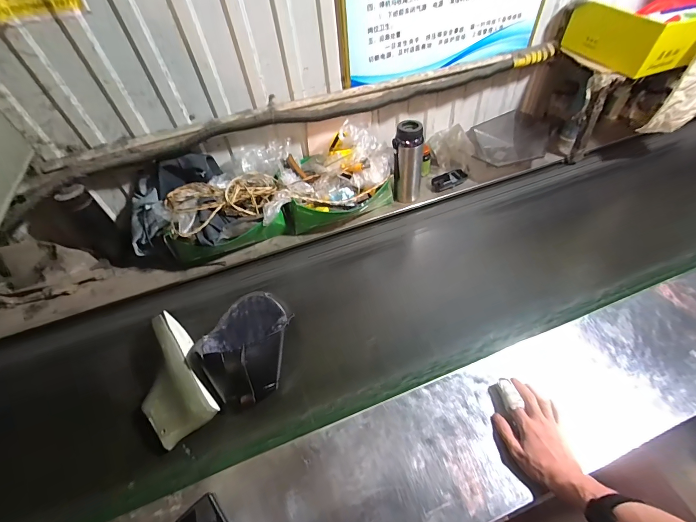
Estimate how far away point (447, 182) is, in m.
0.995
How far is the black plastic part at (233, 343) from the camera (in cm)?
70.5
